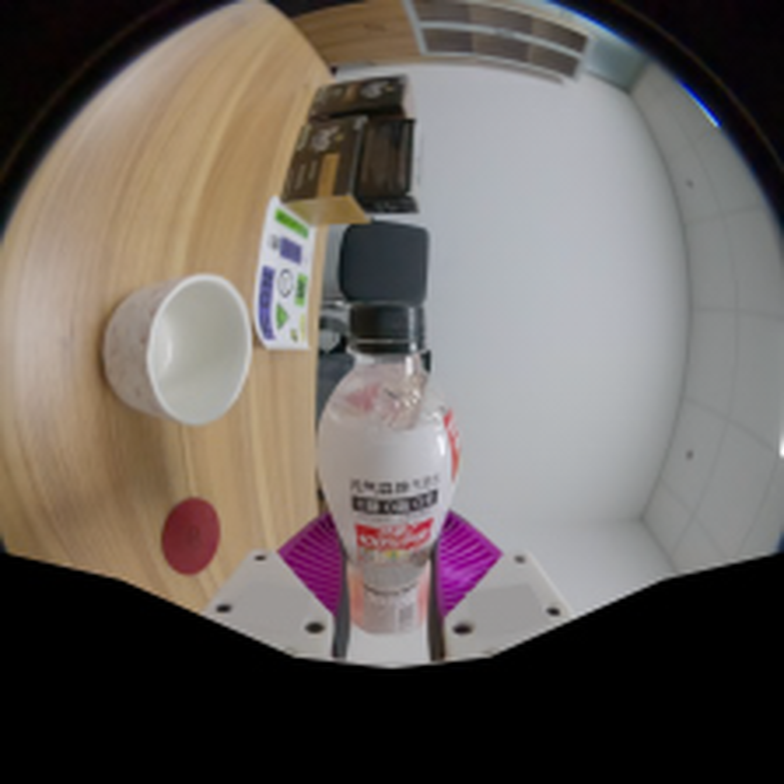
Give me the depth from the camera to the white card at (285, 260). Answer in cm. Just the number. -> 36.7
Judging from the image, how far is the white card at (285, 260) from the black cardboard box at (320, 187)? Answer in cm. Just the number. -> 11.1
